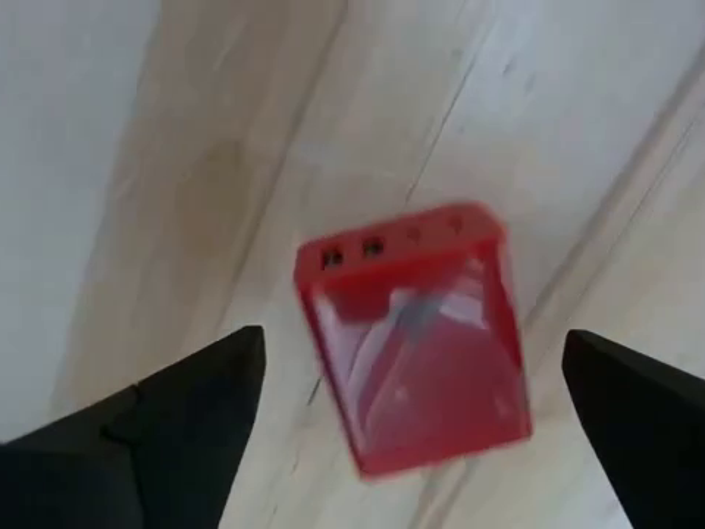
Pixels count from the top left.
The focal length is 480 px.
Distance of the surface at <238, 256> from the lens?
12.3 cm

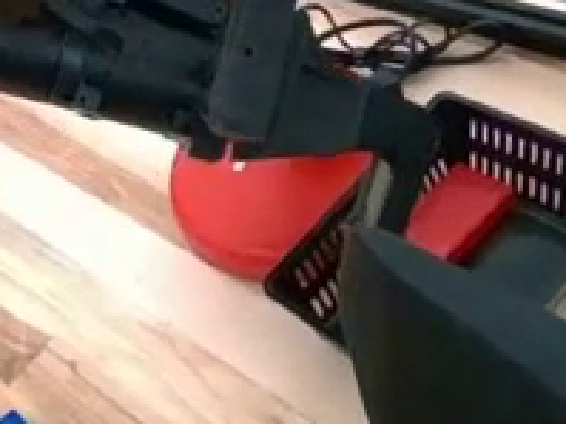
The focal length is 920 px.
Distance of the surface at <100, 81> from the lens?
38.1 cm

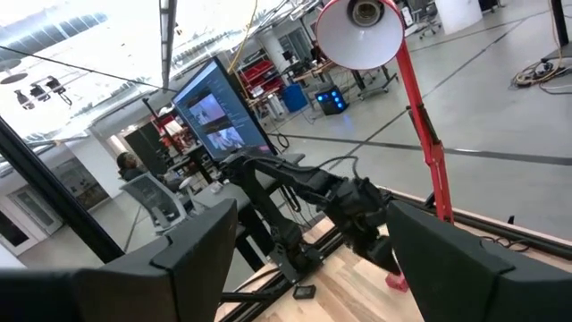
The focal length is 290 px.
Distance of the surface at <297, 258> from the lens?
86.7 cm

